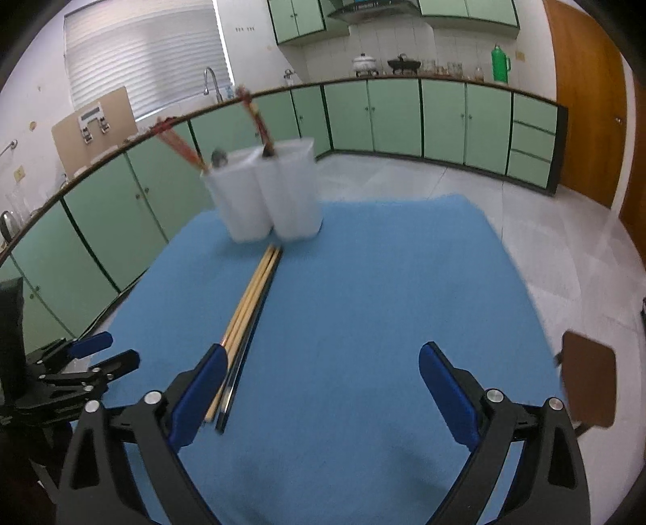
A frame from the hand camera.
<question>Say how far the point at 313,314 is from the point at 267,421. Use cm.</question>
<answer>11 centimetres</answer>
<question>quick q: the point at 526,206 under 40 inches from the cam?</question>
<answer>no</answer>
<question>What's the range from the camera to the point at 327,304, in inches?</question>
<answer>10 inches</answer>
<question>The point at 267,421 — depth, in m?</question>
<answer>0.17 metres</answer>
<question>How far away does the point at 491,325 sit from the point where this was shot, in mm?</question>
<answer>194 millimetres</answer>
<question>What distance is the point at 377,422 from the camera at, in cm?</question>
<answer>16 centimetres</answer>
